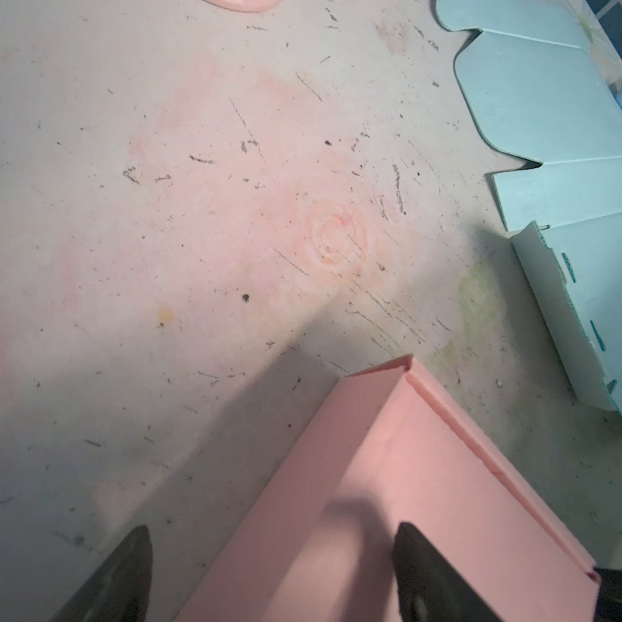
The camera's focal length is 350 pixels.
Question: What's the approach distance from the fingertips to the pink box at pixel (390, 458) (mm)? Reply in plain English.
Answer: Counting only the direction the gripper points, the pink box at pixel (390, 458) is ahead of the jaw tips by 16 mm.

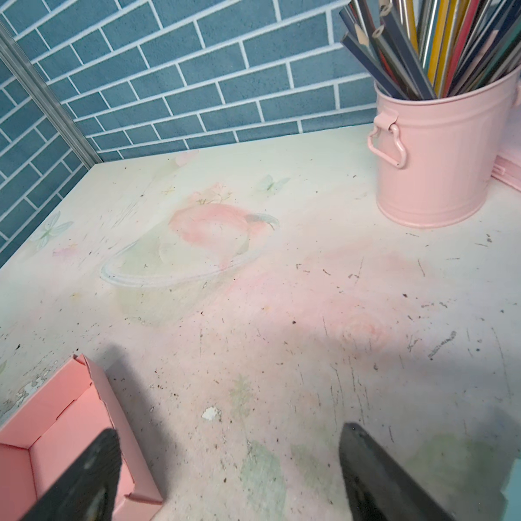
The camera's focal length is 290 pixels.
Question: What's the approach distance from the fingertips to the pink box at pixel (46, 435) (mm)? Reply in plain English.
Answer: Counting only the direction the gripper points, the pink box at pixel (46, 435) is ahead of the jaw tips by 140 mm.

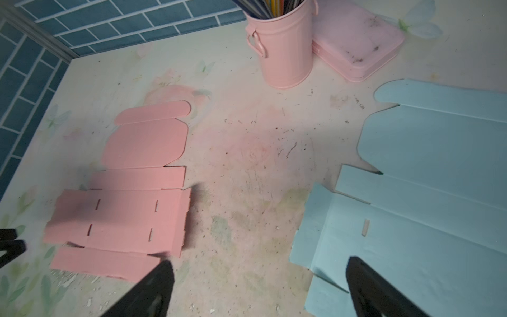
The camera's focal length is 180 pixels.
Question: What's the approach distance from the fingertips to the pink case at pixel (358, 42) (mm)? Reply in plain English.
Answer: Counting only the direction the gripper points, the pink case at pixel (358, 42) is ahead of the jaw tips by 261 mm.

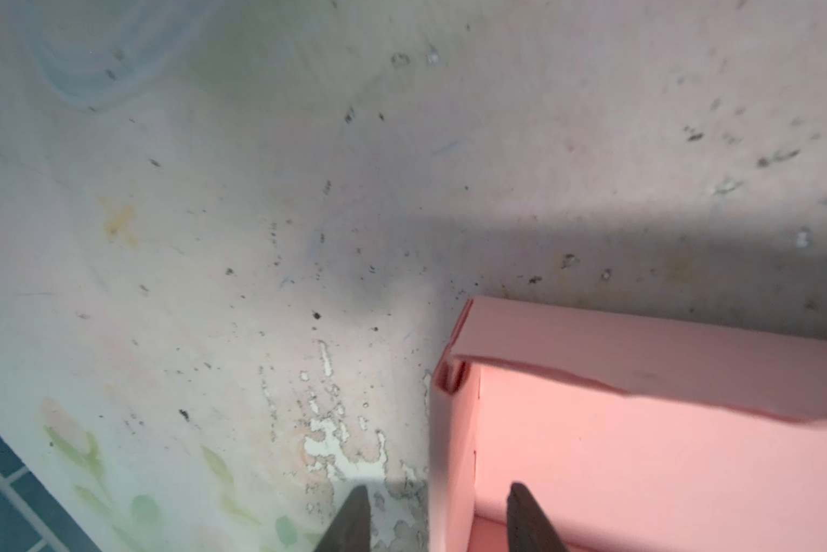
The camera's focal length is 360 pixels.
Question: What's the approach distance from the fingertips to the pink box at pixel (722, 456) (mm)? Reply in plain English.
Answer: Counting only the direction the gripper points, the pink box at pixel (722, 456) is ahead of the jaw tips by 17 mm.

